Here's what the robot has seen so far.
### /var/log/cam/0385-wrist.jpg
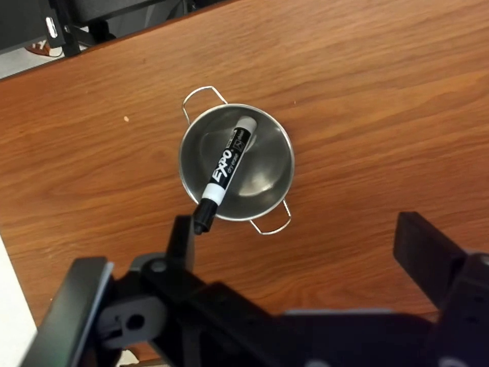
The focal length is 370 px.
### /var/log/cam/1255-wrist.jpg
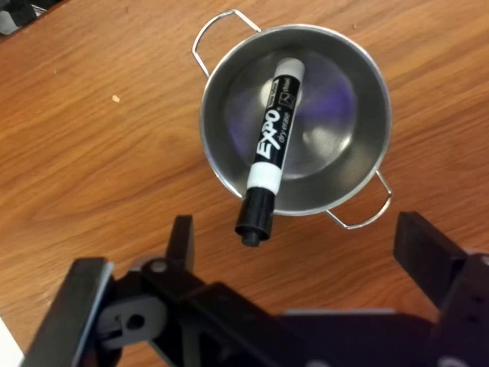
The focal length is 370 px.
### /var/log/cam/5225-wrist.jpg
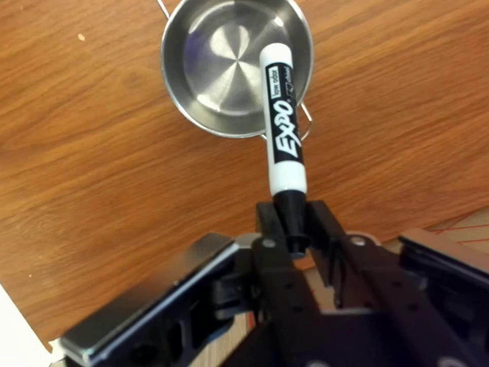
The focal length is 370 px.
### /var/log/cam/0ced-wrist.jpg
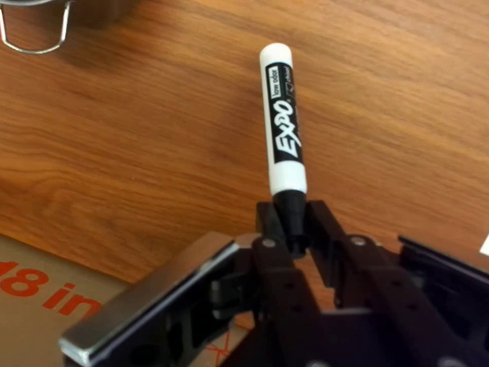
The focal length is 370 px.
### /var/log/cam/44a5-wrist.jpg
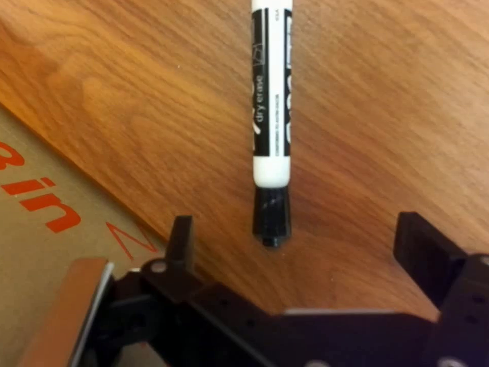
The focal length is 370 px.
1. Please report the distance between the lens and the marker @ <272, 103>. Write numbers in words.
One hundred sixty-seven millimetres
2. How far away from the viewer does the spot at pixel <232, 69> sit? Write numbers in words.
One hundred ninety-two millimetres
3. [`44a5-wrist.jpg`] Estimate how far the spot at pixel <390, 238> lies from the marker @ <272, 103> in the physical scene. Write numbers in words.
Ninety-two millimetres
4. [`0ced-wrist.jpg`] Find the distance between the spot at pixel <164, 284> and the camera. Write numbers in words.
One hundred three millimetres
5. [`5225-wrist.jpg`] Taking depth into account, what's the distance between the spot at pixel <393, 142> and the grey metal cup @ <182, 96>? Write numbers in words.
One hundred eighty-seven millimetres
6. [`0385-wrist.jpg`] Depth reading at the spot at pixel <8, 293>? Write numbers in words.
One thousand three hundred forty-three millimetres
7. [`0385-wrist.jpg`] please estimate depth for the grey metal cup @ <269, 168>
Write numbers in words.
Three hundred sixty-nine millimetres
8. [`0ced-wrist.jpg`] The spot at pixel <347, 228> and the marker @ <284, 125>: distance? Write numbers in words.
One hundred sixteen millimetres
